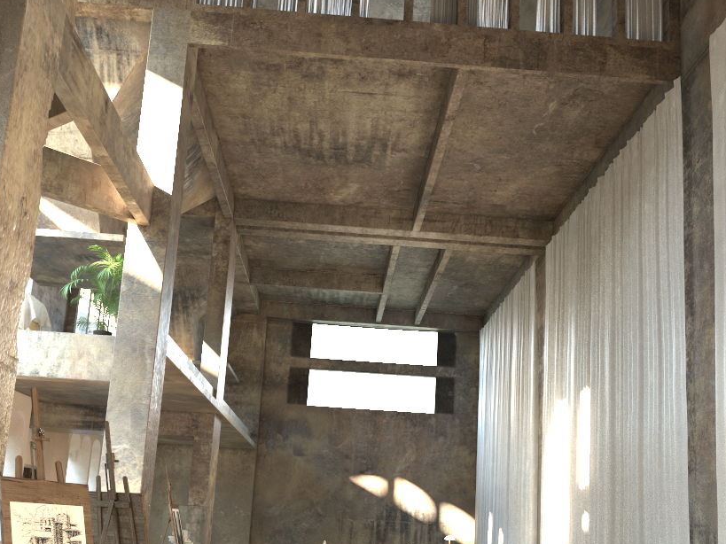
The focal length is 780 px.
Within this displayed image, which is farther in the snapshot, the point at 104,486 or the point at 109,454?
the point at 104,486

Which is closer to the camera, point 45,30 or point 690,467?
point 45,30

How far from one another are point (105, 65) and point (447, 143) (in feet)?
20.9

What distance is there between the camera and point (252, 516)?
2667 centimetres

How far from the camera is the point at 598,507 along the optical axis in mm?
14103

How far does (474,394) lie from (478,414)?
1.07m

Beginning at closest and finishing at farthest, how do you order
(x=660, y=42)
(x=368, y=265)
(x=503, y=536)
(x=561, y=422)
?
(x=660, y=42) < (x=561, y=422) < (x=503, y=536) < (x=368, y=265)

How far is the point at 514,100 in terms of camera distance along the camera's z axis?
15.2m

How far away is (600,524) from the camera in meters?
14.0

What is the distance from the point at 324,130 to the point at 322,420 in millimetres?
13903

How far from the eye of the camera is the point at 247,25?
1324cm

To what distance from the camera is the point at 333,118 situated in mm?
16195

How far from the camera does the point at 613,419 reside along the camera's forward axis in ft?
46.1

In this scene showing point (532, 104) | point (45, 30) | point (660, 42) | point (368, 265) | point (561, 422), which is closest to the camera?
point (45, 30)

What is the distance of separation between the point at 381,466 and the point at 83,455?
412 inches

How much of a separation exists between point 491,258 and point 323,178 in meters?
6.67

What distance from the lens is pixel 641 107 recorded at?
49.2 ft

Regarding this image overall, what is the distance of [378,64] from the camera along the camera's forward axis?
14353 mm

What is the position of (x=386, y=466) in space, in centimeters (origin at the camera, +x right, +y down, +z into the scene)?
(87, 698, 2744)

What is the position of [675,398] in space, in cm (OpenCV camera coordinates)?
(470, 188, 1153)

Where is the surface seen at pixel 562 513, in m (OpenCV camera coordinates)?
(4.38, 5.25, 16.48)

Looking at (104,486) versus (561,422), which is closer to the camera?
(104,486)

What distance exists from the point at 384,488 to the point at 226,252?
38.9 ft
